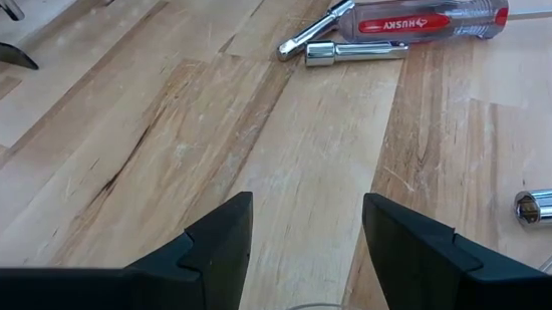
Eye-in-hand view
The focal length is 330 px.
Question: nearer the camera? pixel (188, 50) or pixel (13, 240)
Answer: pixel (13, 240)

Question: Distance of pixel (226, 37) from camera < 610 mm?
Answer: Yes.

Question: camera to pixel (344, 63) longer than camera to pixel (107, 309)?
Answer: Yes.

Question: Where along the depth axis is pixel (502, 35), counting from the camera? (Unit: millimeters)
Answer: 229

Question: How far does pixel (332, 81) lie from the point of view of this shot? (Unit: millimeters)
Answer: 217

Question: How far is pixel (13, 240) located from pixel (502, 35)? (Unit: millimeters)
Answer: 333

